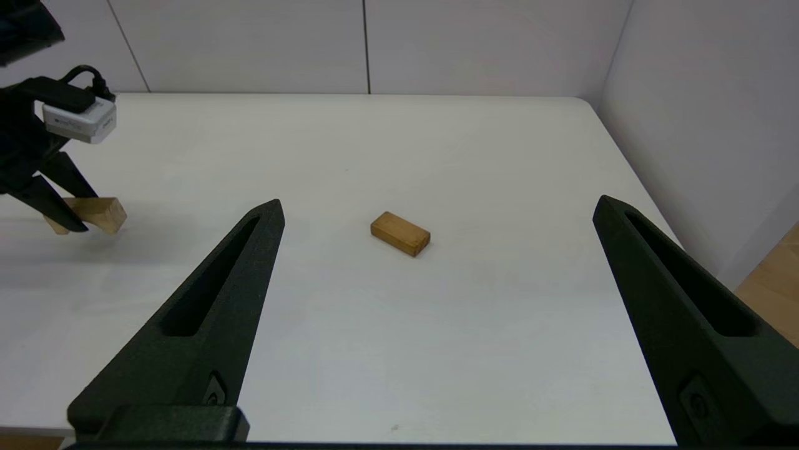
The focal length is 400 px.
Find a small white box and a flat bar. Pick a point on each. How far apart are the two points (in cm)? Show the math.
Small white box: at (80, 120), depth ≈ 30.7 cm
Flat bar: at (401, 234), depth ≈ 39.7 cm
Offset in the image plane ≈ 26.2 cm
Depth offset = 39.7 − 30.7 = 9.0 cm
Distance = √(offset in the image plane² + depth offset²) = √(26.2² + 9.0²) = 27.7 cm
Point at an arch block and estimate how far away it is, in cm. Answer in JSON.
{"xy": [100, 214], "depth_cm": 37.8}
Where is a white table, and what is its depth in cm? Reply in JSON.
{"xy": [386, 350], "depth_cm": 31.5}
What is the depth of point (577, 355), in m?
0.309
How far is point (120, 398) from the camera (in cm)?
6.2
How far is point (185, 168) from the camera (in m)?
0.517
